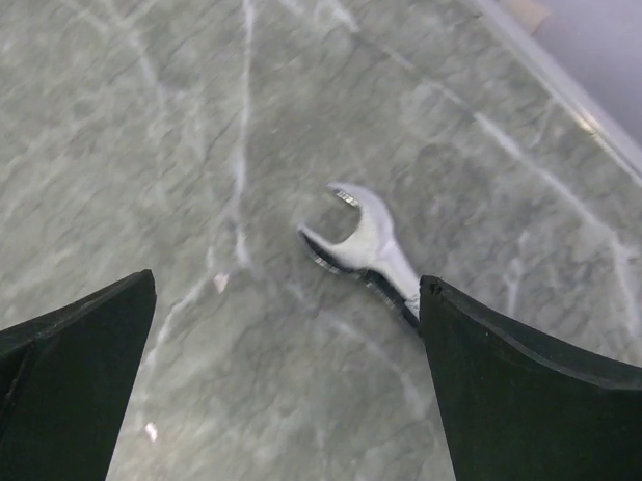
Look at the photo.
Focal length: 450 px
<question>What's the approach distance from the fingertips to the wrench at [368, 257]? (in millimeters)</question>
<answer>45</answer>
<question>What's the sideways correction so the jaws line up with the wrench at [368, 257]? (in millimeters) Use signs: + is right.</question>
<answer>37</answer>
